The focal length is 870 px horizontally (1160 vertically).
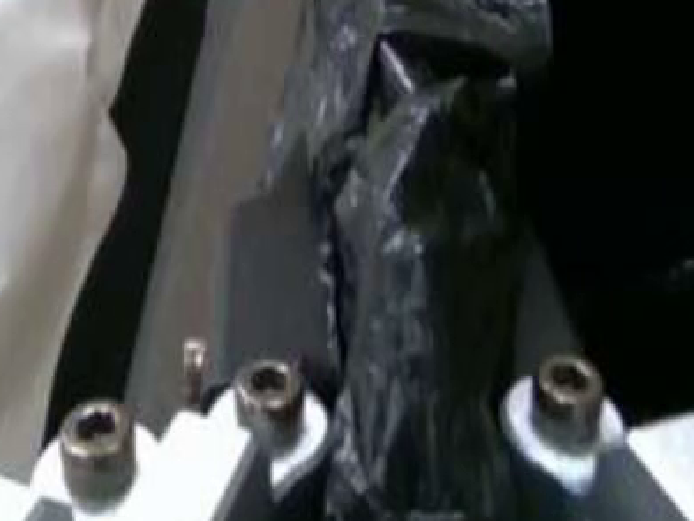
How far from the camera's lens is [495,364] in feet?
0.316

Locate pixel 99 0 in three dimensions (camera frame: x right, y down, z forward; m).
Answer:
(-0.168, -0.132, 0.564)

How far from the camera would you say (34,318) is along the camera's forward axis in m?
0.393

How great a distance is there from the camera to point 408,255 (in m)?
0.096

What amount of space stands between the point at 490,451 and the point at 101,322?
0.494 m

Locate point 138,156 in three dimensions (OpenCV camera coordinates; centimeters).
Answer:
(-16.0, -6.0, 64.2)

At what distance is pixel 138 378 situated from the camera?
57.7cm

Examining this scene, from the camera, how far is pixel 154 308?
616 millimetres

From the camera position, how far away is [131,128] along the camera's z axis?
0.642 metres

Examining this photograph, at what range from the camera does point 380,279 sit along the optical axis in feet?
0.313

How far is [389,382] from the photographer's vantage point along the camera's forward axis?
90mm

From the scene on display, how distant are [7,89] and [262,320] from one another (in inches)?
13.42

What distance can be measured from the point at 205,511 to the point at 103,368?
488 millimetres

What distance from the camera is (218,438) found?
89mm

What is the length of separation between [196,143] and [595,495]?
0.657 m

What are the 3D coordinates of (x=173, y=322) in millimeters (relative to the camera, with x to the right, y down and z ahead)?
(-129, 33, 628)
